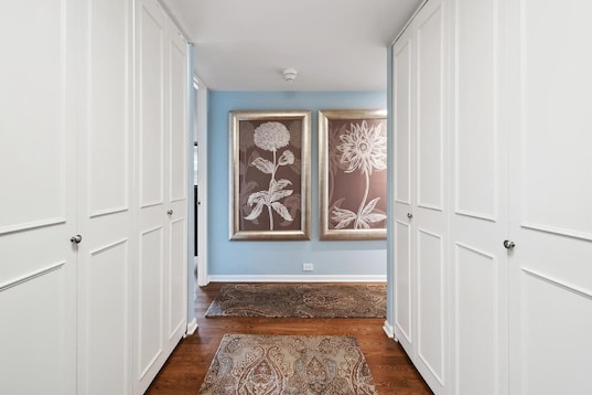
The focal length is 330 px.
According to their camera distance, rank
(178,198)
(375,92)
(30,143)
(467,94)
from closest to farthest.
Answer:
(30,143) < (467,94) < (178,198) < (375,92)

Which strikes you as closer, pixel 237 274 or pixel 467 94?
pixel 467 94

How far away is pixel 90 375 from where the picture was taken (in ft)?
4.62

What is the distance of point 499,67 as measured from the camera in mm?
1217

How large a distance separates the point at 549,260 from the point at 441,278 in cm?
79

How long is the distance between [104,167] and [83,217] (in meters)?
0.25

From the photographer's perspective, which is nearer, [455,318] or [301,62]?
[455,318]

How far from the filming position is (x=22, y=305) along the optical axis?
1.07 meters

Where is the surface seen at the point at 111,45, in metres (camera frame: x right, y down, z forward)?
(-0.84, -0.70, 1.55)

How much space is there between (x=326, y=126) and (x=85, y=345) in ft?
10.6

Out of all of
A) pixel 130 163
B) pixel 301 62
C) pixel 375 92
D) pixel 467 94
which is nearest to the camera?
pixel 467 94

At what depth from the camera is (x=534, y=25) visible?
1033mm

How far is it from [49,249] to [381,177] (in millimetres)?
3418

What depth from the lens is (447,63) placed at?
1.65m

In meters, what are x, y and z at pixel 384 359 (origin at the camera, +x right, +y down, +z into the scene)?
(0.63, 1.14, 2.28)

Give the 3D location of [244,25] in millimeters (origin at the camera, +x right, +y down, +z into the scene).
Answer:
(-369, -1250, 2391)

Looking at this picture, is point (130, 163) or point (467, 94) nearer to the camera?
point (467, 94)

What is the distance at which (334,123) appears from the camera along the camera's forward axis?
399cm

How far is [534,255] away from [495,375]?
0.55 meters

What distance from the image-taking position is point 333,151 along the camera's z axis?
4.00 metres

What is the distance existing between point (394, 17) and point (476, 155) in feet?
4.38

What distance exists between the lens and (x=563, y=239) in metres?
0.92

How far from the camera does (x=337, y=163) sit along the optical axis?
400cm
